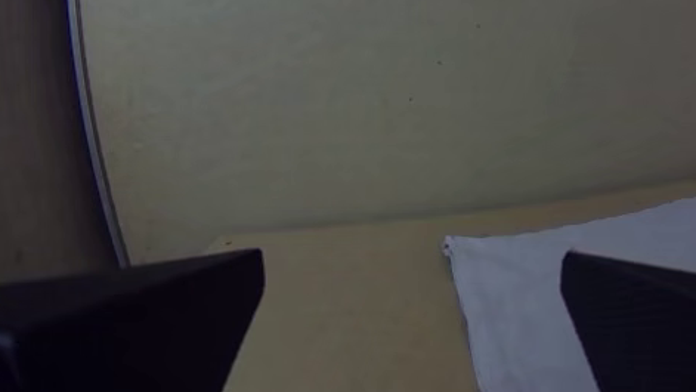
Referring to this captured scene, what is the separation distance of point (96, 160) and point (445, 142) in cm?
44.1

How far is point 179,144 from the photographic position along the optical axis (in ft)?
2.001

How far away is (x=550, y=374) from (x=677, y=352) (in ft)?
0.799

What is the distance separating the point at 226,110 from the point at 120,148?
0.541 ft

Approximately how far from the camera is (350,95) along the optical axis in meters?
0.566

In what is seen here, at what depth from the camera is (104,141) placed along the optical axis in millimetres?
621

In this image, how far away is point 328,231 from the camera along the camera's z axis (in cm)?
54.0

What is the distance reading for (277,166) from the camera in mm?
605

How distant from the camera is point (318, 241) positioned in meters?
0.520

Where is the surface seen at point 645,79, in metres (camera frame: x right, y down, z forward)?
(0.343, -0.130, 0.510)

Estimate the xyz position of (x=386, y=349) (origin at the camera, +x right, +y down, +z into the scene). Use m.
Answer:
(0.024, 0.104, 0.334)

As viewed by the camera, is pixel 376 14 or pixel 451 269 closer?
pixel 451 269

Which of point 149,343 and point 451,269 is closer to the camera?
point 149,343

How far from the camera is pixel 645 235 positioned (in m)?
0.398

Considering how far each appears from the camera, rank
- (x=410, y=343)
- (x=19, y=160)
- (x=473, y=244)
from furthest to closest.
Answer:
(x=19, y=160) > (x=473, y=244) > (x=410, y=343)

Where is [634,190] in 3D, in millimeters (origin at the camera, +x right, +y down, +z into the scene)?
(319, 0, 510)

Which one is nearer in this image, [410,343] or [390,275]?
[410,343]

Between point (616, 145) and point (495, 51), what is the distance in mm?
186

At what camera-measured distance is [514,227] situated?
480 mm

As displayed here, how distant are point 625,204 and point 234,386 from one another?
1.354 feet

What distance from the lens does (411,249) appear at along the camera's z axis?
47.1cm

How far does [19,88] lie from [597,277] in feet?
2.078

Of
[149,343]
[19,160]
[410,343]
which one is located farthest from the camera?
[19,160]
